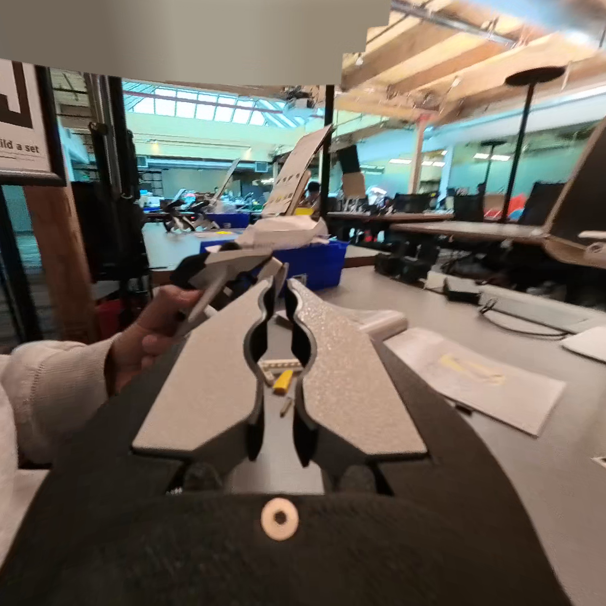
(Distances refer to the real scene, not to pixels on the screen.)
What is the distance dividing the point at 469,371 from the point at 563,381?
0.10 metres

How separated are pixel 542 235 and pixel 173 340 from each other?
1.656 feet

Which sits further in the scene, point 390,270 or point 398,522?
point 390,270

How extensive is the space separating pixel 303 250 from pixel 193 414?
1.926 ft

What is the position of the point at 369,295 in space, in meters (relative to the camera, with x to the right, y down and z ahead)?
(0.144, -0.018, 0.694)

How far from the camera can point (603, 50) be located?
3.49m

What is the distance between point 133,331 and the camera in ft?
0.81

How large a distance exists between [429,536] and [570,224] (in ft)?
1.74

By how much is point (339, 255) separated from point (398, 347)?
34.4cm

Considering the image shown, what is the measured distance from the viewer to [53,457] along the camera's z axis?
240 mm

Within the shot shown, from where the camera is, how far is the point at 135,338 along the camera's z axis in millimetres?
242

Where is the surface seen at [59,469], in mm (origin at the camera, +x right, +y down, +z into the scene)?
(-48, 33, 57)

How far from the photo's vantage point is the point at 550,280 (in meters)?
1.85

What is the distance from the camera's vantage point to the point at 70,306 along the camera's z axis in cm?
162.2

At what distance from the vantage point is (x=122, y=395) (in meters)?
0.07

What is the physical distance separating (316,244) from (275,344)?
31.2 centimetres

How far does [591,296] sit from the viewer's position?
1.82 metres

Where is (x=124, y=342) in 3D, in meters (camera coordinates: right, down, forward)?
(-0.150, 0.033, 0.246)

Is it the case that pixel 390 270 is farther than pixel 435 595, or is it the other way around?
pixel 390 270

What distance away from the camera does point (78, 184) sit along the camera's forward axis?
6.095ft

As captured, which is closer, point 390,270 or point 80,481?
point 80,481
